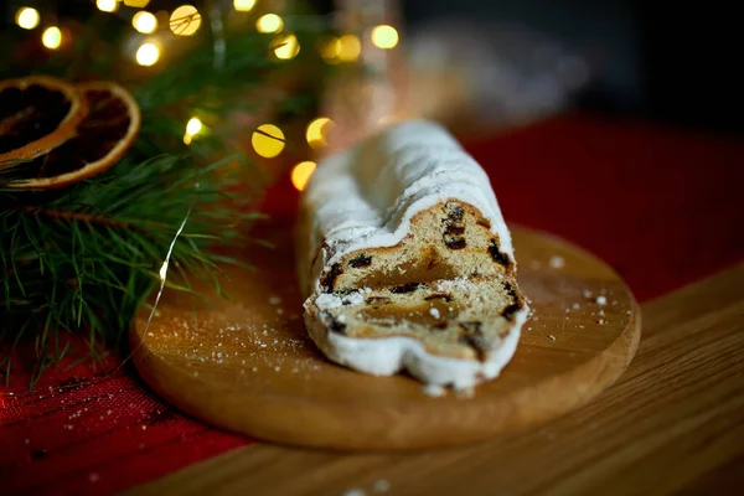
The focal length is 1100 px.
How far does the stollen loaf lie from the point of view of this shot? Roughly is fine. 56 cm
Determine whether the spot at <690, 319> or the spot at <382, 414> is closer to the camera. the spot at <382, 414>
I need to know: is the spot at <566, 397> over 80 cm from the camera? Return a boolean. false
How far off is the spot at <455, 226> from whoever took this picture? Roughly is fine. 55 cm
